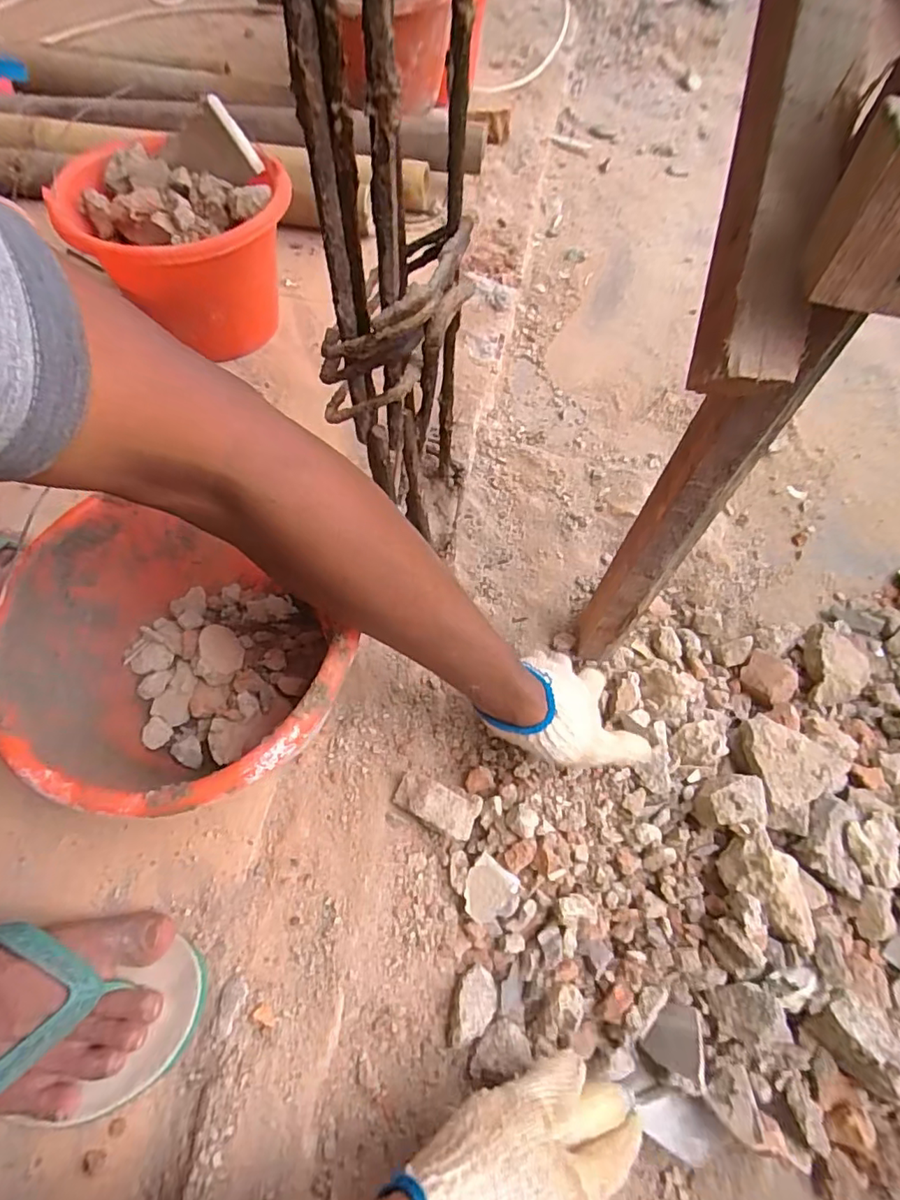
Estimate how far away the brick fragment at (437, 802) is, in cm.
46.1
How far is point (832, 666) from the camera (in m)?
0.578
